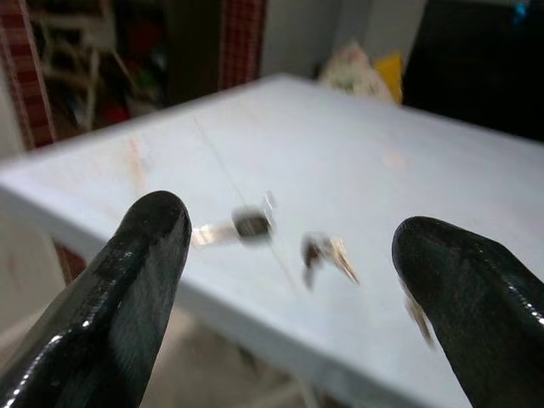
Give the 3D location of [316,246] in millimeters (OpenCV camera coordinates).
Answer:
(45, 43, 362)

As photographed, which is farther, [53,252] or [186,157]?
[53,252]

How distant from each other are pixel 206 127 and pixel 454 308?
573 millimetres

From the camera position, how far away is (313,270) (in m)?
0.332

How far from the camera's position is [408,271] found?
98mm

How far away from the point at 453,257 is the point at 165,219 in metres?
0.069

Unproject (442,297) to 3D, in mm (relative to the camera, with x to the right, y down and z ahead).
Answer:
(40, 22, 82)

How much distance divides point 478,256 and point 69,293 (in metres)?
0.081

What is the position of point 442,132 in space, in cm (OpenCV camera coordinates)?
(42.3, -18.4, 86.3)

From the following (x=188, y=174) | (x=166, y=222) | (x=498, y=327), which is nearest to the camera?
(x=498, y=327)

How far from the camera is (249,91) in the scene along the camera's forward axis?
862 mm

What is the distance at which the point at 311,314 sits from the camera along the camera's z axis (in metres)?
0.289

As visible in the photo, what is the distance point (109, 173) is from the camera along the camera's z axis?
438 millimetres

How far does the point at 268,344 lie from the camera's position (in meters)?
0.282

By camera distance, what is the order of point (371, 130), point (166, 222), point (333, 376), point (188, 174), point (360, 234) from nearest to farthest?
point (166, 222) < point (333, 376) < point (360, 234) < point (188, 174) < point (371, 130)

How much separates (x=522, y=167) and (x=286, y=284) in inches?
30.02

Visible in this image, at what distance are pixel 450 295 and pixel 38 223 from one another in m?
0.428

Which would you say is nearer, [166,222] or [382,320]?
[166,222]

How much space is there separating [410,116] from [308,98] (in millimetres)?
269

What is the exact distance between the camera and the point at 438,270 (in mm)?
85

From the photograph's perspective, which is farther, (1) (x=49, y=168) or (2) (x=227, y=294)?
(1) (x=49, y=168)

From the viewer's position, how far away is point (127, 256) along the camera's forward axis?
68 millimetres

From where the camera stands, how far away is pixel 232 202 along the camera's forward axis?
1.356 ft
